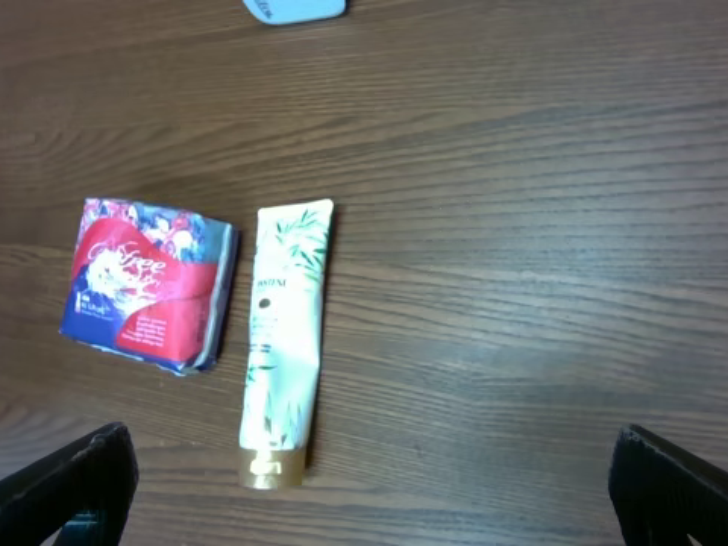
Measured in 3D, the distance from point (61, 34) to point (320, 376) is 0.485 m.
The 3D distance between point (574, 472) and point (543, 235) comes to 0.158 m.
From point (578, 364) to point (414, 342) it is 0.112 m.
The nearer to the camera, of point (70, 65) and point (320, 376), is point (320, 376).
By my estimate, point (414, 342) is 0.363 m from the camera.
Point (543, 235) sits 0.341 m from the camera.
